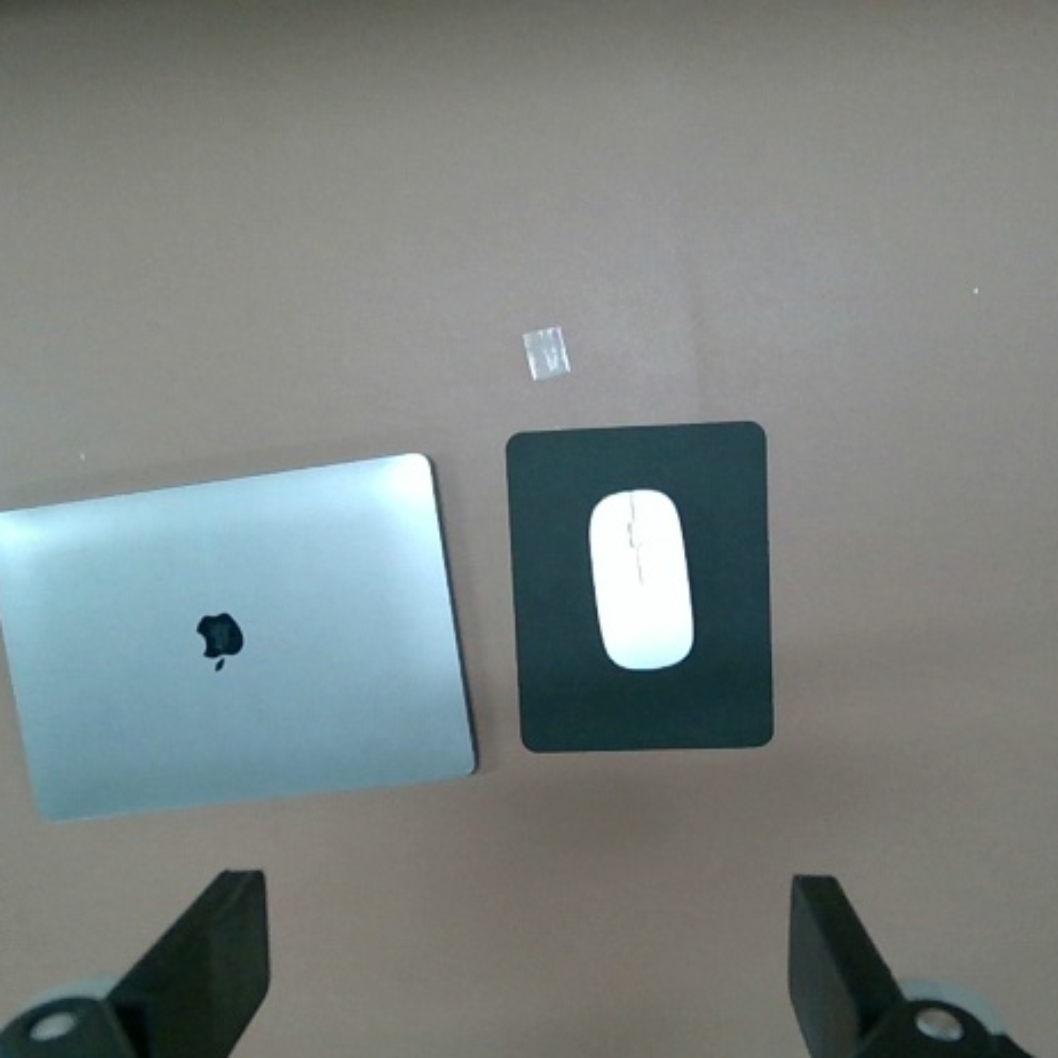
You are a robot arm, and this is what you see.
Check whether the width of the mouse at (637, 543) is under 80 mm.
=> yes
